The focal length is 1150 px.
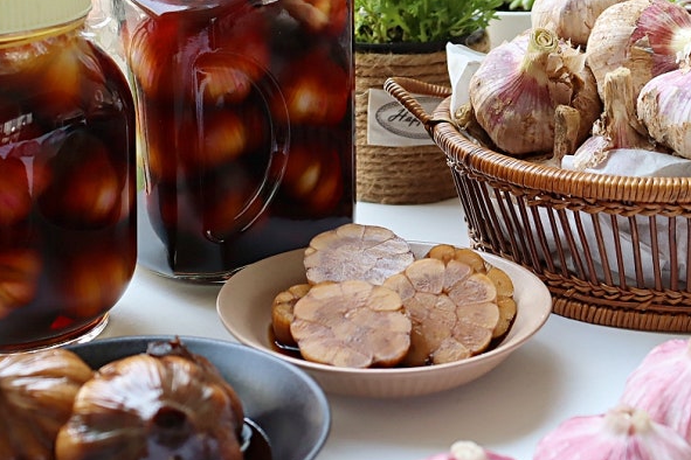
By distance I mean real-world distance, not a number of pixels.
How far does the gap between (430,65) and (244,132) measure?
239 mm

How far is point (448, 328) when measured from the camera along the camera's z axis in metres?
0.69

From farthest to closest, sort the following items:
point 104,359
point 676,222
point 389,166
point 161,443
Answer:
point 389,166
point 676,222
point 104,359
point 161,443

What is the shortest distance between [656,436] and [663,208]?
0.68 feet

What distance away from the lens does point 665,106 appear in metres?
0.73

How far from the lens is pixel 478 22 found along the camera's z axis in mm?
983

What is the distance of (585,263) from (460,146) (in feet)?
0.37

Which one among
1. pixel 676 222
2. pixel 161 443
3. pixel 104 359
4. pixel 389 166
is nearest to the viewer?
pixel 161 443

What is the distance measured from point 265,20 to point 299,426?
0.98 feet

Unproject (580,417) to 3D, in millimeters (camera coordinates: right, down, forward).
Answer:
(114, 91, 566)

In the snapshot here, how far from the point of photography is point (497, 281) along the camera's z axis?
729 millimetres

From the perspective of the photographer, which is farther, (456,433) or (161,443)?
(456,433)

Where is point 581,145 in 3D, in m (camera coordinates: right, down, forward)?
(0.16, -0.06, 0.80)

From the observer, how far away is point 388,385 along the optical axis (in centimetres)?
64

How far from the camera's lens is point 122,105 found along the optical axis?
2.34 feet

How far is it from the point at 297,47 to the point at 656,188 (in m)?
0.25

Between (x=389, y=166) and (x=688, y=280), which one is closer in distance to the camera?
(x=688, y=280)

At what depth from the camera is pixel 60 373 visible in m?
0.54

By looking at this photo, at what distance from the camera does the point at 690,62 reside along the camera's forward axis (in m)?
0.73

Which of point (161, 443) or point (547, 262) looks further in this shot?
point (547, 262)

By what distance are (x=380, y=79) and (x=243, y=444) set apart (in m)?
0.44

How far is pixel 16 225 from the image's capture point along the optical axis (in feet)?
2.19

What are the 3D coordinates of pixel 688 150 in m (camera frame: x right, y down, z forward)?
(0.21, -0.05, 0.72)
